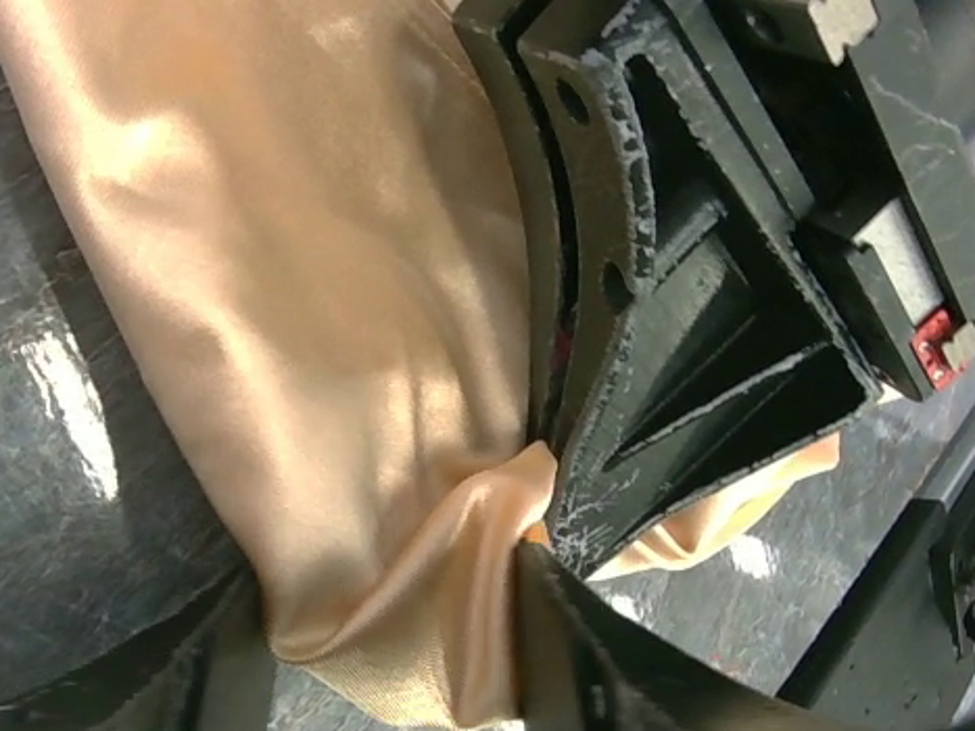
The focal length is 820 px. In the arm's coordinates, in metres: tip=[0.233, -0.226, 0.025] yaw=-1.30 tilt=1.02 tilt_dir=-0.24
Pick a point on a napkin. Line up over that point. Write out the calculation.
Napkin: at (287, 272)
Where the gripper would land: (395, 565)
Error right in the picture ≈ -0.018 m
Error up in the picture ≈ 0.053 m
Picture right, in the arm's axes = (cos(yaw), sin(yaw)) = (cos(-1.30), sin(-1.30)) = (0.267, -0.964)
Picture up, in the arm's axes = (-sin(yaw), cos(yaw)) = (0.964, 0.267)
Move = error right × picture right + error up × picture up = -0.018 × (0.267, -0.964) + 0.053 × (0.964, 0.267) = (0.046, 0.032) m
Target = tip + move = (0.233, -0.226) + (0.046, 0.032) = (0.279, -0.194) m
Distance to move = √(0.046² + 0.032²) = 0.056 m
Lined up before the move (within 0.02 m)? 0.056 ≥ 0.02, so no
